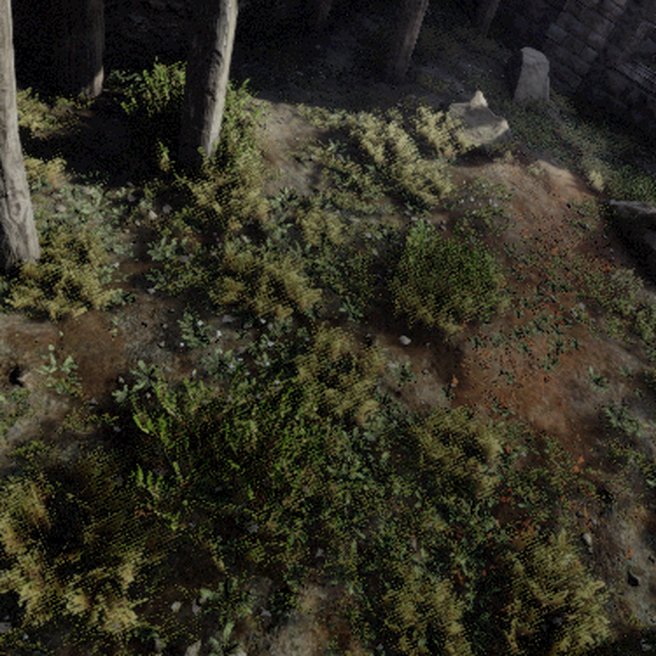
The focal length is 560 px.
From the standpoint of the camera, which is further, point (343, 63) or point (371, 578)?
point (343, 63)

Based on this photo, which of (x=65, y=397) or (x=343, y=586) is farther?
(x=65, y=397)

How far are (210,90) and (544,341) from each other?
4.75 m

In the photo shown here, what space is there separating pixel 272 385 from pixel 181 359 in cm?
87

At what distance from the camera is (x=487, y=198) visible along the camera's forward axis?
7.97 metres

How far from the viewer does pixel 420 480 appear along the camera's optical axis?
5.11 m

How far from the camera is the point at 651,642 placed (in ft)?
14.9

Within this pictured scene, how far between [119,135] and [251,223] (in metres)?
2.11

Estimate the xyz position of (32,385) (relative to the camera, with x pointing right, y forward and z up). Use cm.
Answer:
(-237, 491, -46)

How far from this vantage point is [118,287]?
18.6 ft

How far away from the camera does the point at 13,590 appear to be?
4006mm

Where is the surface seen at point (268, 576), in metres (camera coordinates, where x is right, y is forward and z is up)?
(-0.42, 4.39, -1.88)

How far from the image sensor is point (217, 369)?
17.7ft

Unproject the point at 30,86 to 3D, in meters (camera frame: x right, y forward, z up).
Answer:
(-3.62, 7.30, 2.99)

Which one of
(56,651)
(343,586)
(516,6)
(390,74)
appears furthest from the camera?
(516,6)

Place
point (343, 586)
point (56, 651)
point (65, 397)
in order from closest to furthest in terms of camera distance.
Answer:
1. point (56, 651)
2. point (343, 586)
3. point (65, 397)

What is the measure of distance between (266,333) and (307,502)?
1.81 m

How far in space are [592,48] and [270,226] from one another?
1069 cm

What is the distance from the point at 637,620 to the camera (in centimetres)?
464

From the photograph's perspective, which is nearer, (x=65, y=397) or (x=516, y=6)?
(x=65, y=397)

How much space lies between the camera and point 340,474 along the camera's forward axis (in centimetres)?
499

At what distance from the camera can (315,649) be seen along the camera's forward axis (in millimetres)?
4117

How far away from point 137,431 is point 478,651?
327cm
